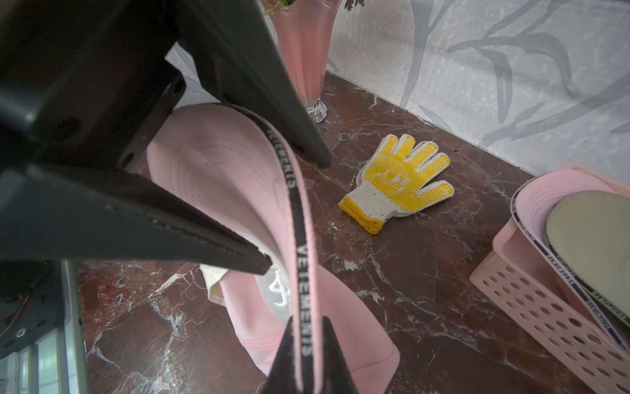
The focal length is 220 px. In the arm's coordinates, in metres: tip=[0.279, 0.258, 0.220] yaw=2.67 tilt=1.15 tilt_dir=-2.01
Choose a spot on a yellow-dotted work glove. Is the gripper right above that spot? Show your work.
Yellow-dotted work glove: pixel (398, 181)
Where the gripper would land: (309, 324)
Gap right in the image ≈ 0.147 m
Gap up in the image ≈ 0.256 m
Image right, in the arm's axes = (cos(yaw), sin(yaw)) = (cos(2.67), sin(2.67)) = (-0.891, 0.454)
Image up, in the arm's axes = (-sin(yaw), cos(yaw)) = (-0.454, -0.891)
Move = gap right · image right + gap up · image up = 0.147 · (-0.891, 0.454) + 0.256 · (-0.454, -0.891) = (-0.247, -0.161) m
New position = tip + move = (0.279, 0.258) + (-0.247, -0.161) = (0.032, 0.097) m
Length of the move = √((-0.247)² + (-0.161)²) = 0.295 m
Lined up (within 0.02 m)? 0.295 ≥ 0.02, so no
